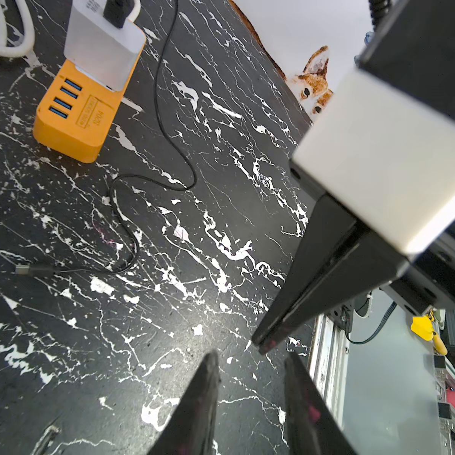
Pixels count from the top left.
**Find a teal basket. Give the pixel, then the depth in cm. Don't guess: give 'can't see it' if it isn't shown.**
can't see it

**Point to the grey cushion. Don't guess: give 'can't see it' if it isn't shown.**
can't see it

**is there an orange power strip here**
yes

